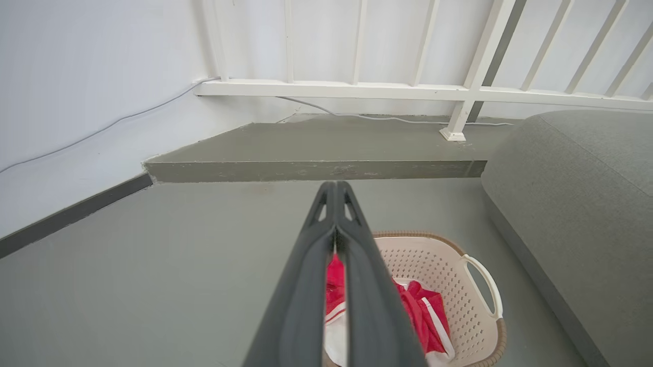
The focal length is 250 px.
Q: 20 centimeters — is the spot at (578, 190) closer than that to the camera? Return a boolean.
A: False
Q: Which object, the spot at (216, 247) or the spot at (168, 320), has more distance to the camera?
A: spot at (216, 247)
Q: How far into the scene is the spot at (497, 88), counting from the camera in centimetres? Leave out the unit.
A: 81.7
